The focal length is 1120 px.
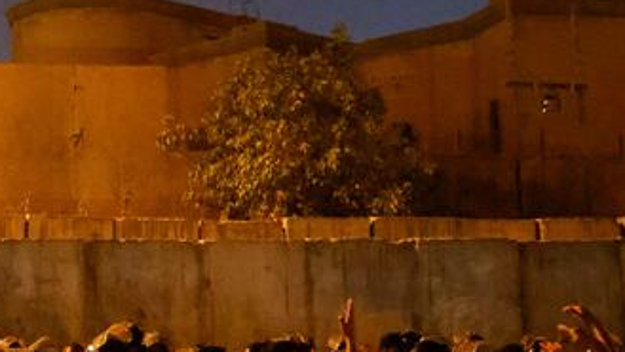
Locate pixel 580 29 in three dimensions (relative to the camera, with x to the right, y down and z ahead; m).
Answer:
(7.21, -3.98, 31.45)

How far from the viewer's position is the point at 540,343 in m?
13.0

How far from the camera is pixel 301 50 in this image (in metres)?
30.5

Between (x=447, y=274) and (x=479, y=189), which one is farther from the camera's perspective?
(x=479, y=189)

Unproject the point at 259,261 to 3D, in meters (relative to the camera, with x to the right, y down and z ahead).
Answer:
(-0.79, 1.26, 16.53)

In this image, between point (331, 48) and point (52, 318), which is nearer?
point (52, 318)

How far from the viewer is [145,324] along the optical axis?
16262mm

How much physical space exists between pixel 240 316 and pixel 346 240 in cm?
194

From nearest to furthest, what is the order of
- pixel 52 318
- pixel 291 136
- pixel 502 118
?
pixel 52 318 → pixel 291 136 → pixel 502 118

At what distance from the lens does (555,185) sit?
29251 mm

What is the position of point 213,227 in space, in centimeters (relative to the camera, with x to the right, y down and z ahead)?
(-152, 79, 1721)

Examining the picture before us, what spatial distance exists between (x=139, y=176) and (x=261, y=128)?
4.56 m

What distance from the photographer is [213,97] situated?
28.2m

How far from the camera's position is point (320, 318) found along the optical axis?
1649 centimetres

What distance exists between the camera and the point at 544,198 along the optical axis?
29.2 metres

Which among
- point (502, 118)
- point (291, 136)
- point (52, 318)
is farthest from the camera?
point (502, 118)

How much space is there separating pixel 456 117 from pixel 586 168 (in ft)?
13.0

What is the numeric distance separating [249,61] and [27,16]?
12.1 m

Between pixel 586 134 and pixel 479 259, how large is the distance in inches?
603

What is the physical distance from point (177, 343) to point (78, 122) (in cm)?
1432

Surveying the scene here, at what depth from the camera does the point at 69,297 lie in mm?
16101

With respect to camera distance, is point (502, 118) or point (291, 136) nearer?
point (291, 136)

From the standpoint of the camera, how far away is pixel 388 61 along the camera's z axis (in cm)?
3257
